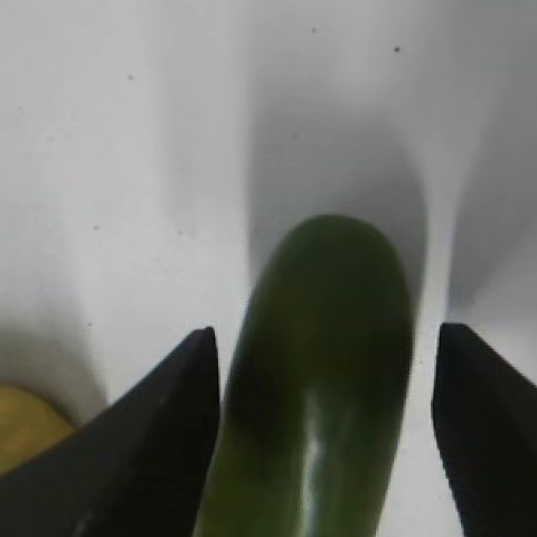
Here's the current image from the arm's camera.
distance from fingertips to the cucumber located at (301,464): 2 cm
